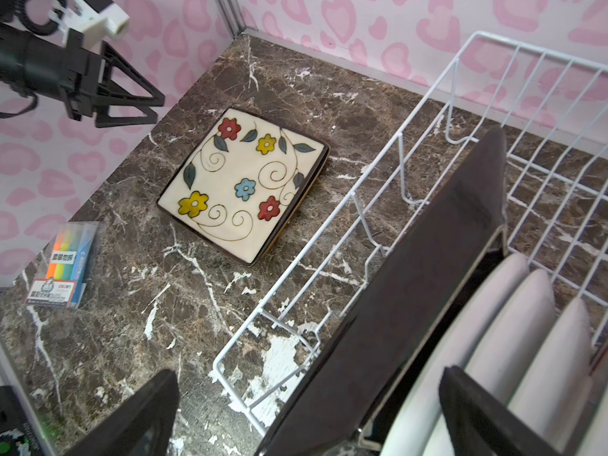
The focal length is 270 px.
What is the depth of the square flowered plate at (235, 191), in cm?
41.3
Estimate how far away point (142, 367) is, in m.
0.37
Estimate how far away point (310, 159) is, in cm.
40.8
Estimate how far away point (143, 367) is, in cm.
37.1
